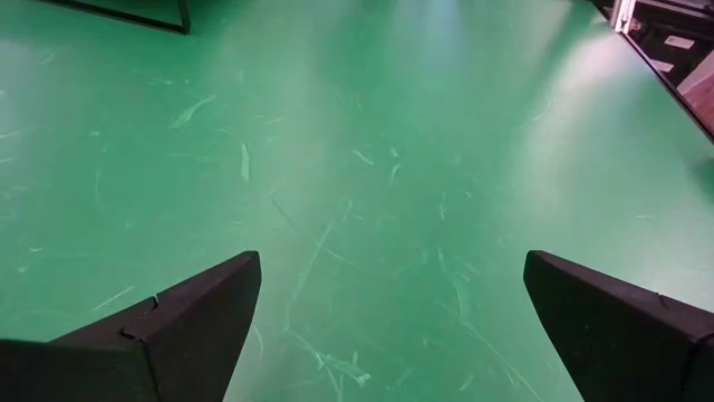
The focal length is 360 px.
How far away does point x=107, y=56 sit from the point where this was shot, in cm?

27.4 centimetres

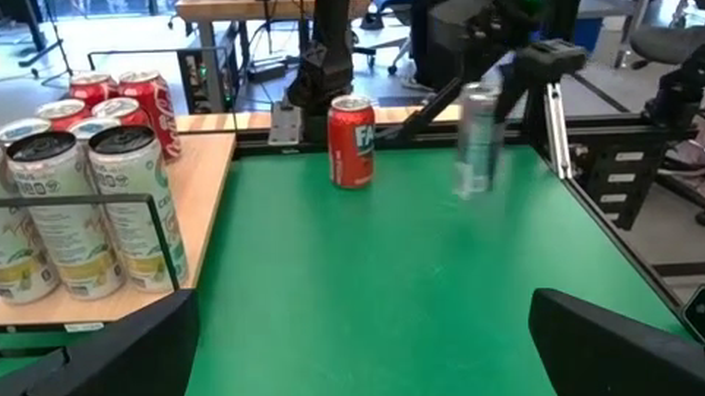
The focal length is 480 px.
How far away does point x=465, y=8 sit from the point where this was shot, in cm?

50.0 centimetres

